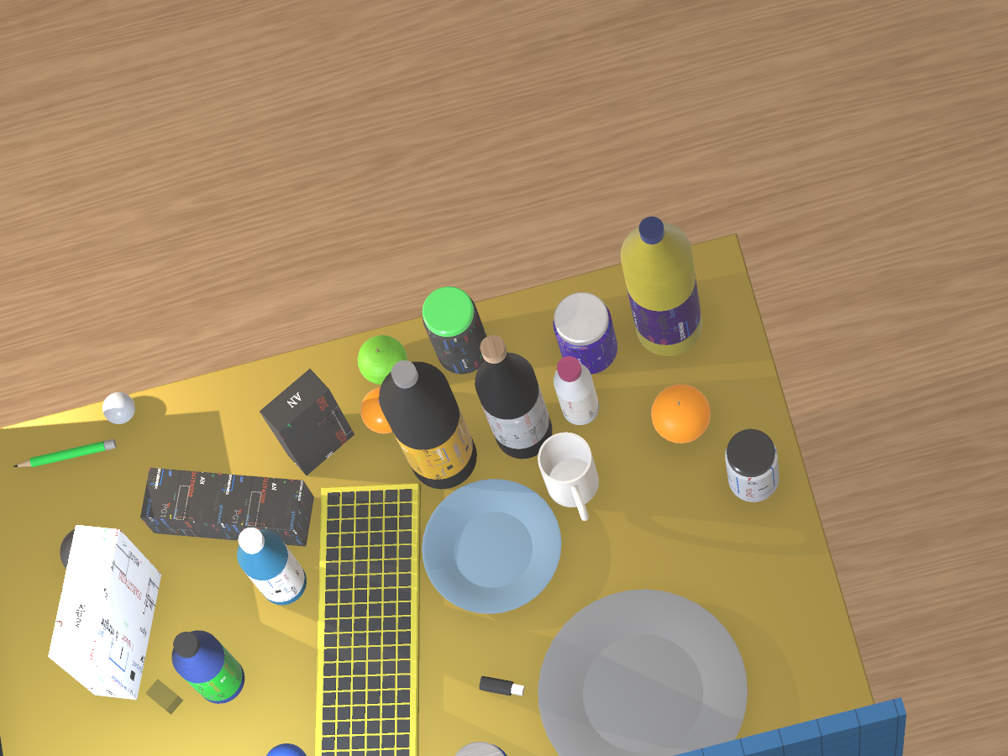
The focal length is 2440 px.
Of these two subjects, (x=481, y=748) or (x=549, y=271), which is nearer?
(x=481, y=748)

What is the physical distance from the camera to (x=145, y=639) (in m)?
3.142

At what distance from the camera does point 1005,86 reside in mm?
3970

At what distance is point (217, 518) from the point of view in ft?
10.261

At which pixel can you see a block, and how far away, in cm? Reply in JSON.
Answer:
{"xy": [164, 696], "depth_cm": 309.7}

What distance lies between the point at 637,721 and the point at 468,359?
521 mm

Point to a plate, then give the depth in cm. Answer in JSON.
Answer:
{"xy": [642, 679], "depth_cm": 304.7}

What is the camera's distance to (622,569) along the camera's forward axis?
3.106 meters

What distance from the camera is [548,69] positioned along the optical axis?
13.425 feet

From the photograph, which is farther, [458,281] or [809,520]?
[458,281]

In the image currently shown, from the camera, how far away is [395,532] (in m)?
3.145

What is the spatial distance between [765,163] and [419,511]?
1110 millimetres

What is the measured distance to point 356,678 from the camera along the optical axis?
308.2cm

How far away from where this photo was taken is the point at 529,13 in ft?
13.567

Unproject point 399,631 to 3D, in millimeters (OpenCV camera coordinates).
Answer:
(-133, 322, 3100)

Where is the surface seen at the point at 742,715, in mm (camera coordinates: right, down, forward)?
(294, 415, 3001)

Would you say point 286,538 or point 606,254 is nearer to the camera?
point 286,538

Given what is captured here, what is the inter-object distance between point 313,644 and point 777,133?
133.7 centimetres

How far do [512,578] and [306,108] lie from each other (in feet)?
4.208
